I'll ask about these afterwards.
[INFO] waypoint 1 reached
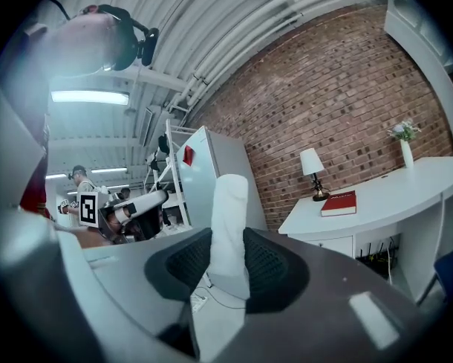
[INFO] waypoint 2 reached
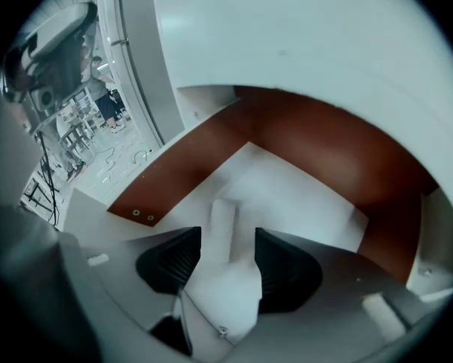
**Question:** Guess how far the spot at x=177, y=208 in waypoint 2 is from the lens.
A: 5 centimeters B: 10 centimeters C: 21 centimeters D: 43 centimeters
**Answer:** C

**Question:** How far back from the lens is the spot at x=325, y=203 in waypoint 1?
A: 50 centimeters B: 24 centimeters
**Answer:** A

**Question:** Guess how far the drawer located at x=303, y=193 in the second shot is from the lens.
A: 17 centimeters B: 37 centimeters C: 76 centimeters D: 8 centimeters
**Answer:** A

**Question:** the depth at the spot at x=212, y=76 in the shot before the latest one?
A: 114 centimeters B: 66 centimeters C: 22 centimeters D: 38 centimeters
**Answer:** A

